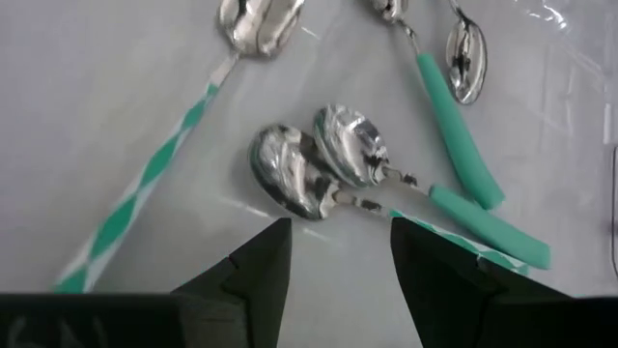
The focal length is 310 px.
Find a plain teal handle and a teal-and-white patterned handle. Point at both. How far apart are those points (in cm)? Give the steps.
Plain teal handle: at (481, 187), depth ≈ 19.8 cm
Teal-and-white patterned handle: at (80, 275), depth ≈ 11.1 cm
Offset across the image ≈ 19.4 cm
Depth offset = 19.8 - 11.1 = 8.7 cm
Straight-line distance = √(offset across the image² + depth offset²) = √(19.4² + 8.7²) = 21.3 cm
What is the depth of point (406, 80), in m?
0.206
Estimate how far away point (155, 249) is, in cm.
13.1
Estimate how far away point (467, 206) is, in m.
0.191
